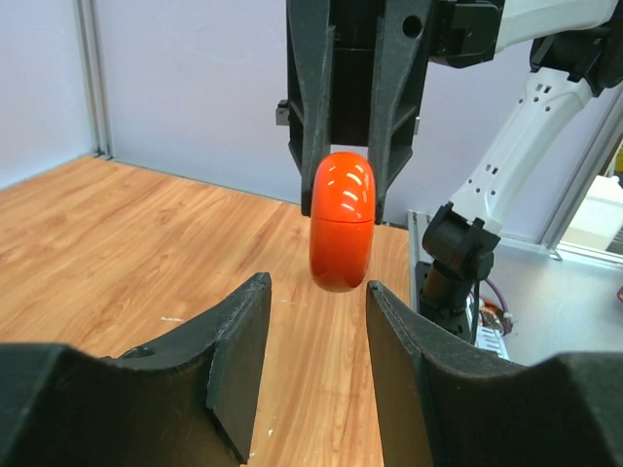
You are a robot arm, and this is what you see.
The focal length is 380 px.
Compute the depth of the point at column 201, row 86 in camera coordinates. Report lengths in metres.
approx. 0.794 metres
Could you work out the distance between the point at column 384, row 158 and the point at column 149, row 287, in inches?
approx. 17.4 inches
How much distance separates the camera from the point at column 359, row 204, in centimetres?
approx. 11.7 centimetres
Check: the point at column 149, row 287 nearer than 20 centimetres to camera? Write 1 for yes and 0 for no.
0
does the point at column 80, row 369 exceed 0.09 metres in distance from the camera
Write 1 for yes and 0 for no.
0
